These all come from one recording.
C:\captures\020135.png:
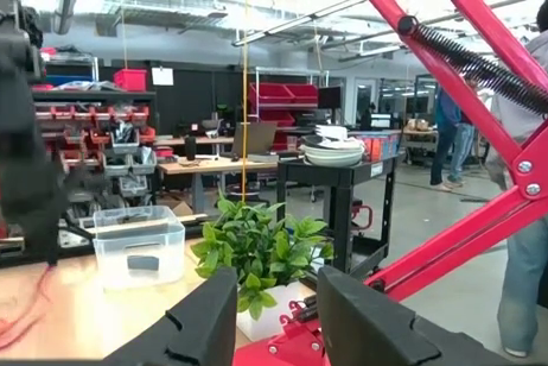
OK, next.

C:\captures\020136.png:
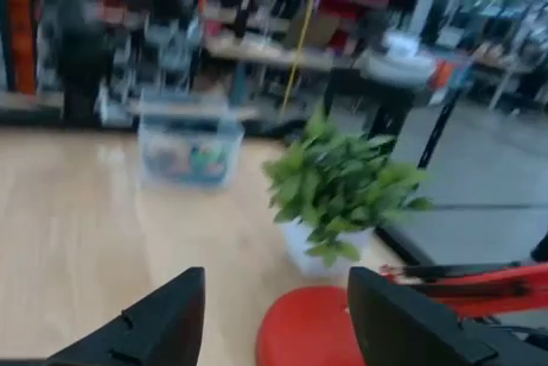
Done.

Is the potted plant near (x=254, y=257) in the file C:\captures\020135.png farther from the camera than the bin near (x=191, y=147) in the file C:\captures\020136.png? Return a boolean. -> false
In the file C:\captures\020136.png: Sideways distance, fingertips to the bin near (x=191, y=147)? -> 7.4 centimeters to the left
